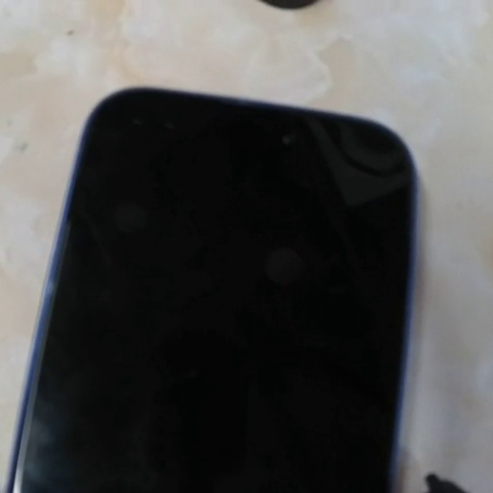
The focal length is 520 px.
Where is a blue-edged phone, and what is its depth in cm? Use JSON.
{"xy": [220, 339], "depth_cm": 9.8}
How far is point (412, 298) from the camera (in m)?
0.11
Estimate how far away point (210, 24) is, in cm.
12.6
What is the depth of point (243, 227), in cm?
10.3
